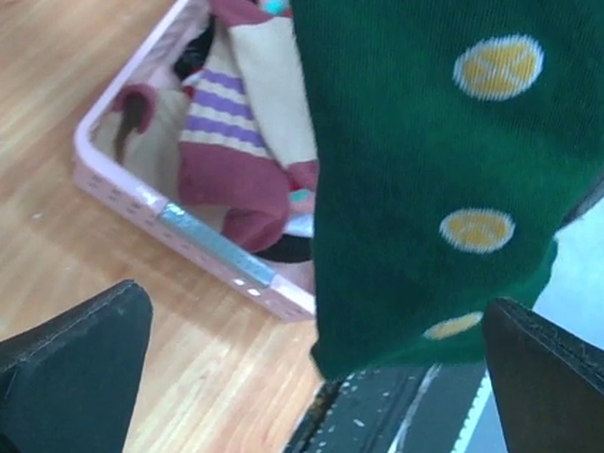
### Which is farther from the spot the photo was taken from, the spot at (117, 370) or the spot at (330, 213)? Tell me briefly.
Probably the spot at (330, 213).

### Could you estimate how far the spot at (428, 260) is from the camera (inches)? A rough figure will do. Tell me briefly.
Approximately 6 inches.

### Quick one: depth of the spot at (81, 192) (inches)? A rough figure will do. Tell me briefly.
17 inches or so.

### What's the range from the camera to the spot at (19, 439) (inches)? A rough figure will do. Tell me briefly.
Estimated at 3 inches.

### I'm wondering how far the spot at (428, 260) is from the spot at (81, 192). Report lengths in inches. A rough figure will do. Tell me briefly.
About 12 inches.

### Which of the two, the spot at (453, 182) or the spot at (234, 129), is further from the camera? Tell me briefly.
I'd go with the spot at (234, 129).

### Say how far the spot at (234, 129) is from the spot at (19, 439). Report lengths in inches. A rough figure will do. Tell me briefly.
Straight line: 13 inches.

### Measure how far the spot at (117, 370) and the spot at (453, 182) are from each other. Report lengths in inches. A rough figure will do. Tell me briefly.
It comes to 3 inches.

